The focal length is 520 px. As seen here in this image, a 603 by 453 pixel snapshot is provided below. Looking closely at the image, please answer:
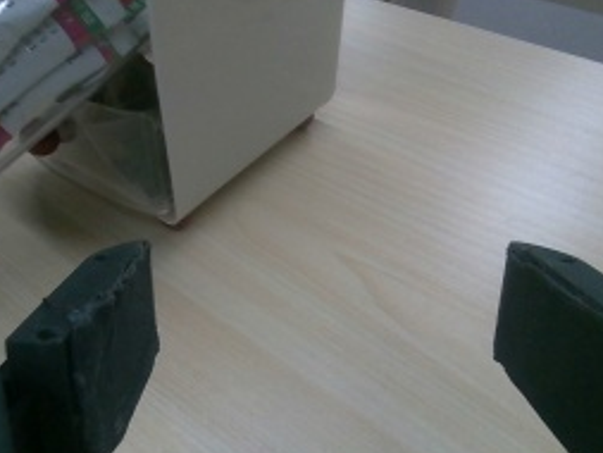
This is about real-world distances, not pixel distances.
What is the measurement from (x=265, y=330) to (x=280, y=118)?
129mm

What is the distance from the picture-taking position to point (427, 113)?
381mm

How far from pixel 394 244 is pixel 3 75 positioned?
19.6 centimetres

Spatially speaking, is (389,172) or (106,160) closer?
(106,160)

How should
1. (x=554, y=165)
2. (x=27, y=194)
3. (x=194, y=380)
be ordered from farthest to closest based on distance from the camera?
(x=554, y=165), (x=27, y=194), (x=194, y=380)

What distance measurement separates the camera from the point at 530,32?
1.940 meters

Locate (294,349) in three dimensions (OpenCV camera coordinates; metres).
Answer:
(-0.003, 0.054, 0.228)

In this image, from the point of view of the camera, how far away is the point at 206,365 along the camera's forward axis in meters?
0.219

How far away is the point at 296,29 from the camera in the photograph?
10.85 inches

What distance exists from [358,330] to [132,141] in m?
0.132

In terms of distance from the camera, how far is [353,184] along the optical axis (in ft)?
1.031

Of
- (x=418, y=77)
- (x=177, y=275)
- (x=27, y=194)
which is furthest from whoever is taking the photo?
(x=418, y=77)

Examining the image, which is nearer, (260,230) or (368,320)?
(368,320)

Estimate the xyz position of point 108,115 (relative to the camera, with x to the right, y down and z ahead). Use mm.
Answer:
(-84, -48, 221)

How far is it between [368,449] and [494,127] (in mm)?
257

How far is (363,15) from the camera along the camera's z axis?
50.8 centimetres

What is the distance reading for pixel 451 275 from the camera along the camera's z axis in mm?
266

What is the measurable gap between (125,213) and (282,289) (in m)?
0.102

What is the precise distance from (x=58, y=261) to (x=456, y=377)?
0.647 ft

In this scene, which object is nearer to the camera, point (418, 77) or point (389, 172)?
point (389, 172)

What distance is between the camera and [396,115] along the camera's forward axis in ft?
1.235

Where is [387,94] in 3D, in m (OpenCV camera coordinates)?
(0.065, -0.100, 0.399)

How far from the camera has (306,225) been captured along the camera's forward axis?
11.27 inches
